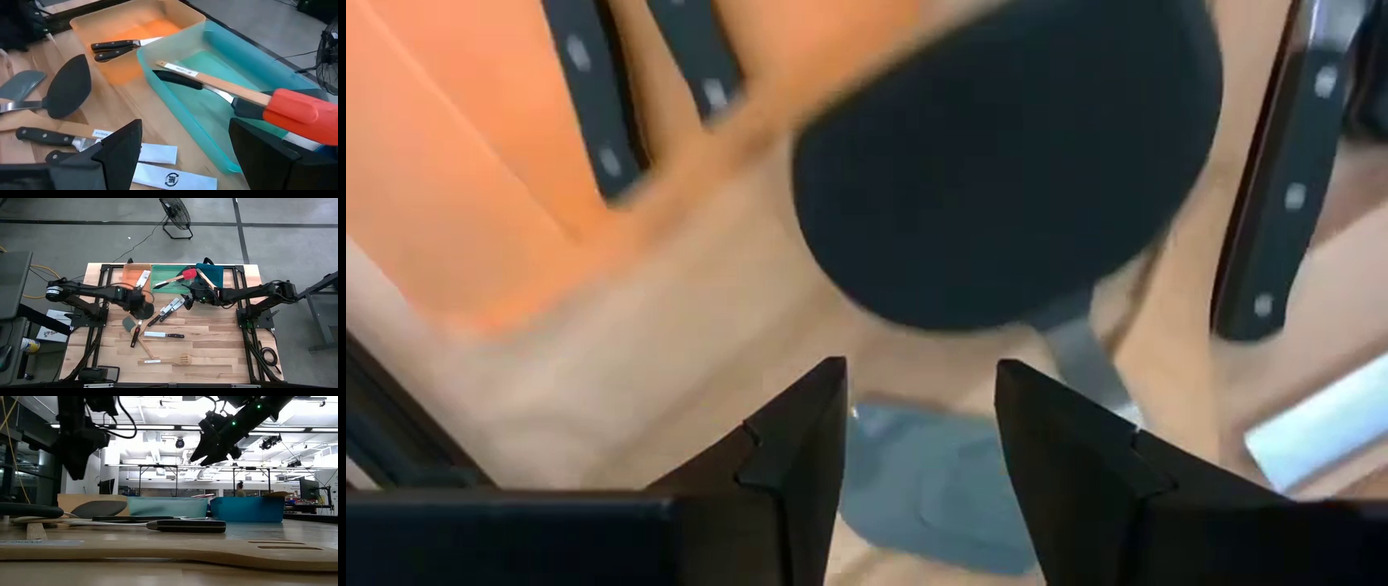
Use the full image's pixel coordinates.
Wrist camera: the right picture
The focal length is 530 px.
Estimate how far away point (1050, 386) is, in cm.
8.8
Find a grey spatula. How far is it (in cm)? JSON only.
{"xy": [940, 473], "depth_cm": 21.7}
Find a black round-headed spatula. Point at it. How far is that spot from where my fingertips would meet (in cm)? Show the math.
Where the fingertips would meet: at (919, 390), depth ≈ 11.0 cm
Black round-headed spatula: at (1014, 155), depth ≈ 16.1 cm
Ahead = object depth - fingertip depth = 16.1 - 11.0 = 5.1 cm
Right of the fingertips ≈ 3.4 cm
Down from the fingertips ≈ -6.3 cm
Straight-line distance = sqrt(ahead^2 + right^2 + down^2) = sqrt(5.1^2 + 3.4^2 + (-6.3)^2) = 8.8 cm
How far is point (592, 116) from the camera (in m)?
0.18
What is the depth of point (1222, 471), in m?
0.06
